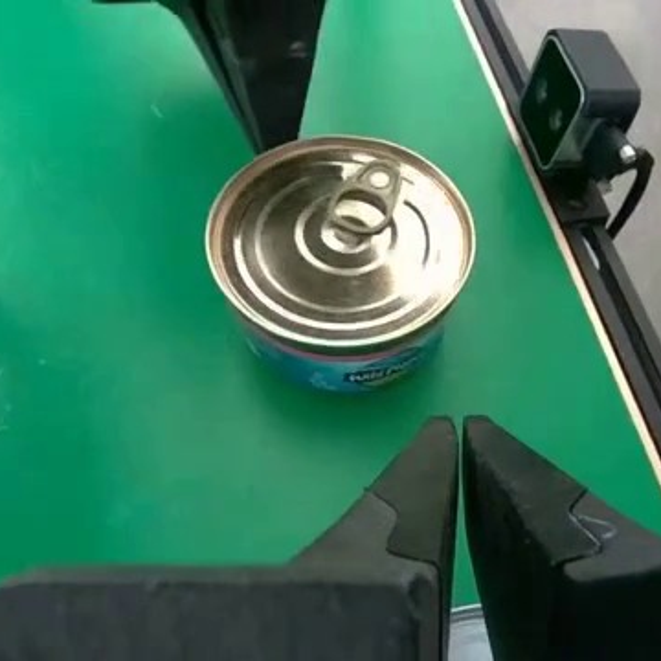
**Question:** Planning a pinch grasp: is the silver-lidded tin located at x=340, y=223 narrower than the 4 cm finger gap? Write 1 for yes and 0 for no.
**Answer:** 0

**Question:** Tell me how far into the scene the silver-lidded tin located at x=340, y=223 sits, measured from the camera. Reply in plain English.
**Answer:** I'd say 18.5 cm.

